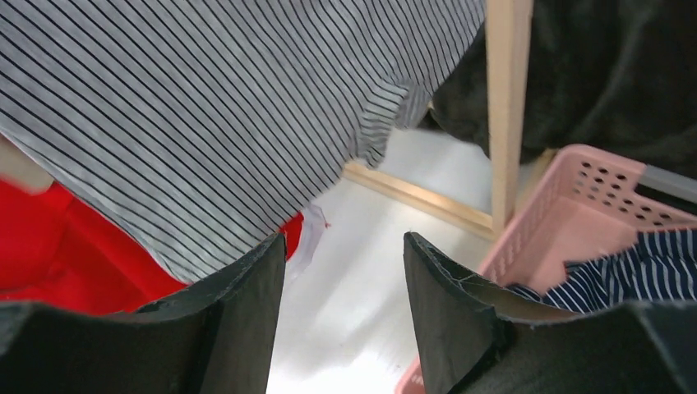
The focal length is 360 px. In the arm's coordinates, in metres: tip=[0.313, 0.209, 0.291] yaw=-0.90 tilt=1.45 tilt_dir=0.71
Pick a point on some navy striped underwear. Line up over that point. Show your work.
Navy striped underwear: at (649, 272)
Where the gripper would land: (433, 346)
Gap right in the image ≈ 0.182 m
Gap up in the image ≈ 0.031 m
Image right, in the arm's axes = (cos(yaw), sin(yaw)) = (cos(-0.90), sin(-0.90)) = (0.622, -0.783)
Image up, in the arm's axes = (-sin(yaw), cos(yaw)) = (0.783, 0.622)
Move = gap right × image right + gap up × image up = 0.182 × (0.622, -0.783) + 0.031 × (0.783, 0.622) = (0.137, -0.123) m
Goal = tip + move = (0.313, 0.209) + (0.137, -0.123) = (0.450, 0.086) m
Distance to move = √(0.137² + (-0.123)²) = 0.184 m
Lined up before the move (within 0.02 m)? 0.184 ≥ 0.02, so no
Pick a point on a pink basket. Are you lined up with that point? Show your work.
Pink basket: at (584, 213)
Where the gripper would land: (433, 346)
Gap right in the image ≈ 0.177 m
Gap up in the image ≈ 0.122 m
Image right, in the arm's axes = (cos(yaw), sin(yaw)) = (cos(-0.90), sin(-0.90)) = (0.622, -0.783)
Image up, in the arm's axes = (-sin(yaw), cos(yaw)) = (0.783, 0.622)
Move = gap right × image right + gap up × image up = 0.177 × (0.622, -0.783) + 0.122 × (0.783, 0.622) = (0.206, -0.063) m
Goal = tip + move = (0.313, 0.209) + (0.206, -0.063) = (0.519, 0.146) m
Distance to move = √(0.206² + (-0.063)²) = 0.215 m
Lined up (within 0.02 m)? 0.215 ≥ 0.02, so no
